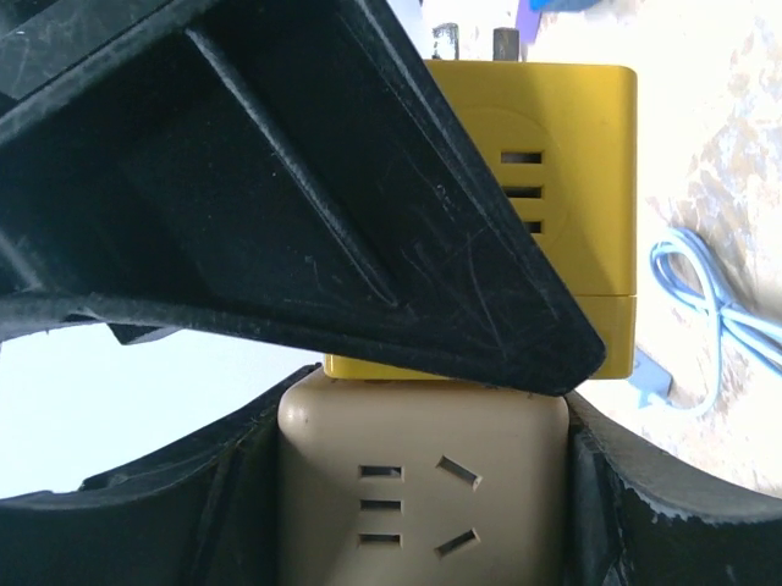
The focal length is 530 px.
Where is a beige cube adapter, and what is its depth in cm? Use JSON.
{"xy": [424, 460], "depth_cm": 9.4}
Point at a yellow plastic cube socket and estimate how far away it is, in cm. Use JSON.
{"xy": [548, 112], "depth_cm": 9.7}
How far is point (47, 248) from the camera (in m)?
0.073
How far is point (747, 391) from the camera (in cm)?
41.1
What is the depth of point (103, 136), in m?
0.073
